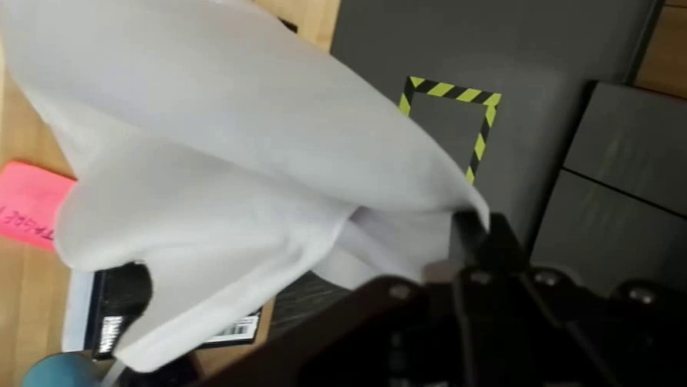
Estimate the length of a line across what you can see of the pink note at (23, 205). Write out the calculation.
Actual size ≈ 7.1 cm
Opposite edges: (13, 239), (36, 166)
Size in the image = sqrt((36 - 13)^2 + (239 - 166)^2) = 77 px
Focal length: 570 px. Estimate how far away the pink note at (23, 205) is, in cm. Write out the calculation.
Depth = focal length * actual size / size in the image = 570 * 7.1 / 77 = 52.6 cm
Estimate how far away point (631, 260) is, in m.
2.080
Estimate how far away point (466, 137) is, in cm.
206.4
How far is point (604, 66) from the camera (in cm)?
233.2
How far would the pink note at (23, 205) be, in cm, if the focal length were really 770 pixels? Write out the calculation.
Depth = focal length * actual size / size in the image = 770 * 7.1 / 77 = 71.0 cm
